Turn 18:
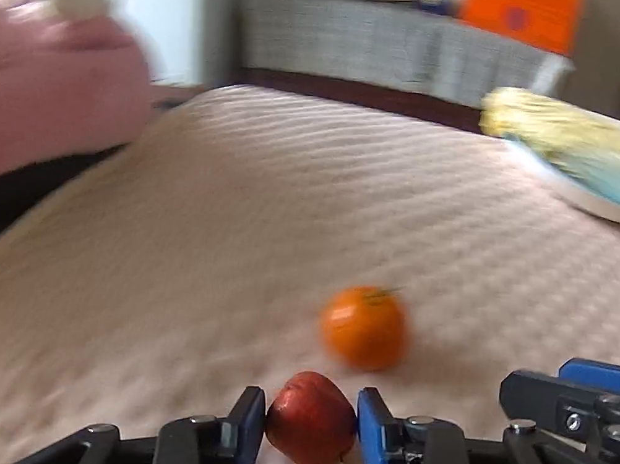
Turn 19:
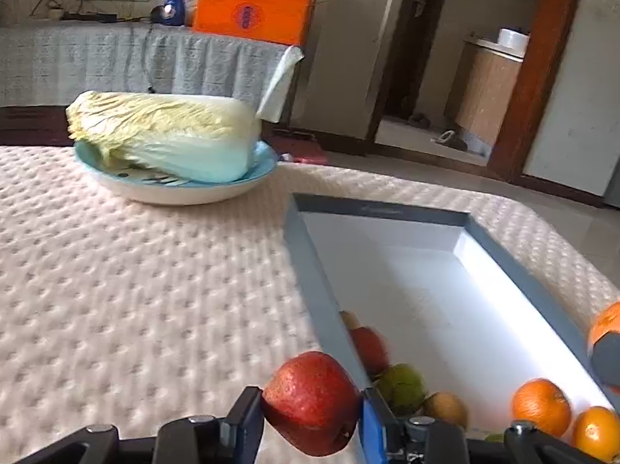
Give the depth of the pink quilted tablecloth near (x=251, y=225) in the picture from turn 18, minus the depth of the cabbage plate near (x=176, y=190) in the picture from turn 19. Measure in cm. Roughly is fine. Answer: -7
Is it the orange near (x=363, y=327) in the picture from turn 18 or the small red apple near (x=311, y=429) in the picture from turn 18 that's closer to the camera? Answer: small red apple
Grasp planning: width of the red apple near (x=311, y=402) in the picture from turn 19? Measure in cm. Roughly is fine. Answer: 3
